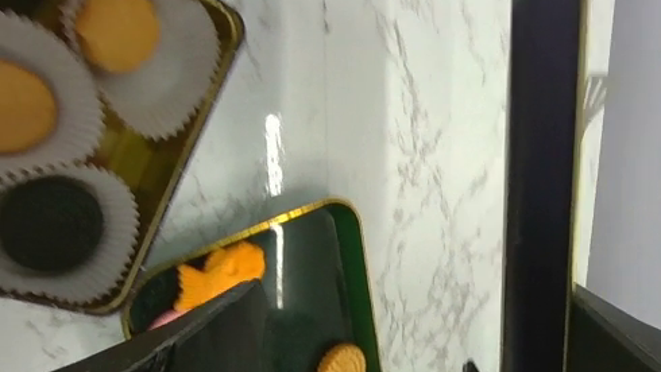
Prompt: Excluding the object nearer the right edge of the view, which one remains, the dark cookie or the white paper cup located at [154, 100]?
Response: The dark cookie.

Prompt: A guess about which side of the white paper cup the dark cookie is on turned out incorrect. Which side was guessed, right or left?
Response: Right.

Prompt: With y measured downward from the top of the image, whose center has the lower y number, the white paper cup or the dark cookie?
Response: The white paper cup.

